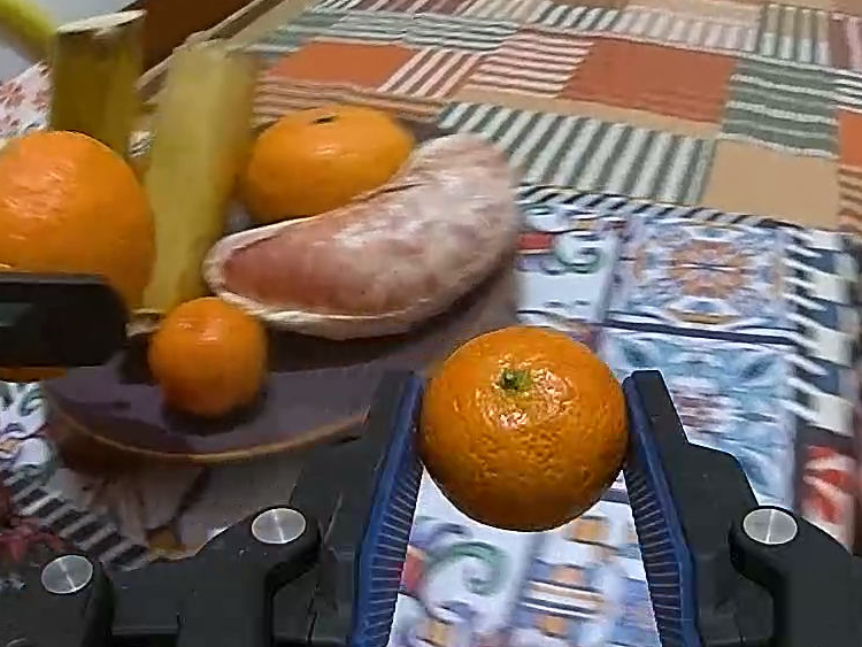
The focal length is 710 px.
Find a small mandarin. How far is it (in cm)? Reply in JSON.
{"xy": [524, 426], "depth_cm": 9.9}
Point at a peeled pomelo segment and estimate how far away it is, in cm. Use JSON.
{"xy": [363, 235], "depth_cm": 22.0}
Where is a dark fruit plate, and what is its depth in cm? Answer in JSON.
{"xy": [260, 430], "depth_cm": 18.9}
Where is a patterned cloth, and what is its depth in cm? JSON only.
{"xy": [697, 286], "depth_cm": 25.9}
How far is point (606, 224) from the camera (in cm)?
29.3
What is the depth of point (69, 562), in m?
0.064
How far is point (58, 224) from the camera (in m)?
0.123
